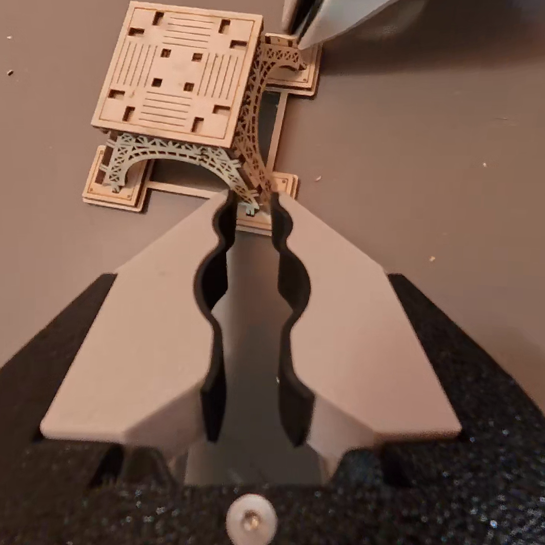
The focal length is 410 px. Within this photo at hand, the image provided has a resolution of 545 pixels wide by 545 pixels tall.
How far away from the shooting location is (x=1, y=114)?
0.172m

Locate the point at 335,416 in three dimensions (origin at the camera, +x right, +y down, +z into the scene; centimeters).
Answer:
(1.0, 2.3, 7.0)

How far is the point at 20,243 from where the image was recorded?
165 mm

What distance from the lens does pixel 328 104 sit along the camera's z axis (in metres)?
0.163

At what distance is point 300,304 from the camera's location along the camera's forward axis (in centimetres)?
10.4

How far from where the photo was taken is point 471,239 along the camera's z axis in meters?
0.154

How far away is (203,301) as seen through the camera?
89 mm

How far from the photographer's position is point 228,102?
0.408 feet

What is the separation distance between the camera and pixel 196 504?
54 millimetres

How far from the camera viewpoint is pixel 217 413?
5.37 inches

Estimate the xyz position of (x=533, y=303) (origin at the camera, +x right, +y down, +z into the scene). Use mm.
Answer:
(90, 10, 150)

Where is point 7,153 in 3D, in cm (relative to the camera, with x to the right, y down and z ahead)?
(-11.5, -5.2, 17.0)
